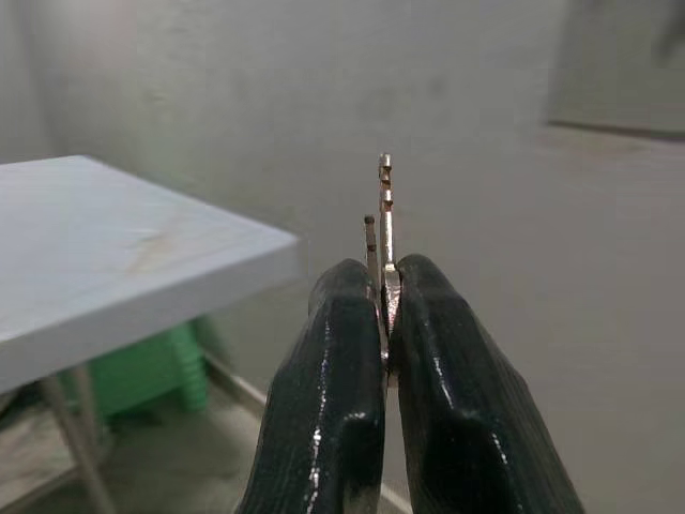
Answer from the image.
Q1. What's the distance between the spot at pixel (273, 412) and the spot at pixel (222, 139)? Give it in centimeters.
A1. 88.8 centimeters.

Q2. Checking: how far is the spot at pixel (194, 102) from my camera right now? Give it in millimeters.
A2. 890 millimeters.

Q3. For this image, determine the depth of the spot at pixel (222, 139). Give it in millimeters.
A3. 879 millimeters.

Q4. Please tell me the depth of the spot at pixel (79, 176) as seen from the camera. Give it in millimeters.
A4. 899 millimeters.

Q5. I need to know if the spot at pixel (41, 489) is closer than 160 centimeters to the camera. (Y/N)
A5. Y.

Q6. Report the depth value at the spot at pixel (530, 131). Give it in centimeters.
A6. 49.2 centimeters.

